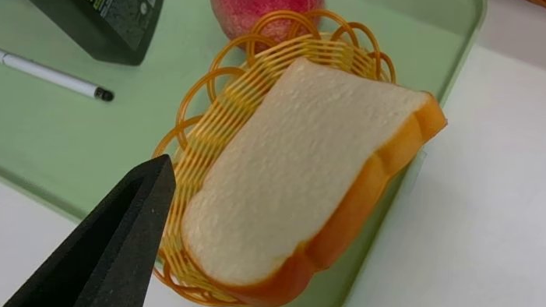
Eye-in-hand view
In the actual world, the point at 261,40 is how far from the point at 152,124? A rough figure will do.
About 10 cm.

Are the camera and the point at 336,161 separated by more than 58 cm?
No.

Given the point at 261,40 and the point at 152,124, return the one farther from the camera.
The point at 152,124, I'd say.

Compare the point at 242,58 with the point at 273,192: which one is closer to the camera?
The point at 273,192, by the look of it.

